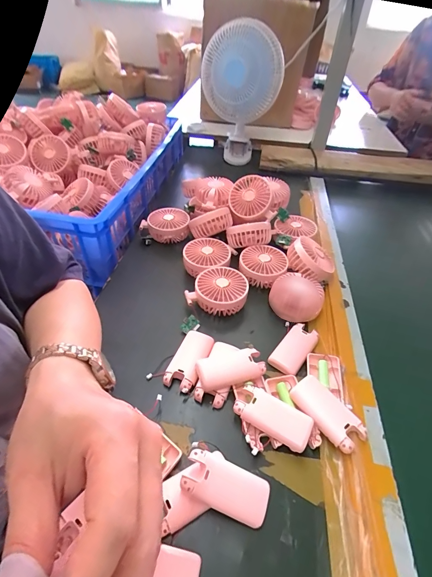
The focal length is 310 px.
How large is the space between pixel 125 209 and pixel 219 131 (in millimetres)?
562

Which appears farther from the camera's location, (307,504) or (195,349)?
(195,349)

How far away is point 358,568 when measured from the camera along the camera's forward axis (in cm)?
29.4

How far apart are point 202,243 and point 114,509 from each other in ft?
1.67

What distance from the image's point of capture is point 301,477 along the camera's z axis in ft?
1.18

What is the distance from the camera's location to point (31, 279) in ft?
0.97

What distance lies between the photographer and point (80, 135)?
2.648 ft

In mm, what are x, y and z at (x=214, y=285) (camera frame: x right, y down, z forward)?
(-3, -6, 512)

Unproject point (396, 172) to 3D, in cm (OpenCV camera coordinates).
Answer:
(50.1, -32.3, 86.1)

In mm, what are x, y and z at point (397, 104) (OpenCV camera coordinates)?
(620, -626, 1056)

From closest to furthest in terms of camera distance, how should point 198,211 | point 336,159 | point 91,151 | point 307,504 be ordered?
point 307,504 < point 198,211 < point 91,151 < point 336,159

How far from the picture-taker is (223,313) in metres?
0.52

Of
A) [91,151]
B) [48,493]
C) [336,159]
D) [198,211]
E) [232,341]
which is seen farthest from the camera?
[336,159]

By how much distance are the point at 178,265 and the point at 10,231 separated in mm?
351

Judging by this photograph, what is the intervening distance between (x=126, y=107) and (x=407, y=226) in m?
0.84

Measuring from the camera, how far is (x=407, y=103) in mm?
1036

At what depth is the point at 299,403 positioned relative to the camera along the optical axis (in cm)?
39.9

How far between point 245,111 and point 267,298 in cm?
57.1

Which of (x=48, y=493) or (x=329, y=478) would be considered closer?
(x=48, y=493)

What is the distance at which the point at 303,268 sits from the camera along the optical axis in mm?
547

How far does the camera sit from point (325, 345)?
492mm

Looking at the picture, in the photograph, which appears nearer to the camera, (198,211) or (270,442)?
(270,442)

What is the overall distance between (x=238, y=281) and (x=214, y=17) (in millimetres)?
781
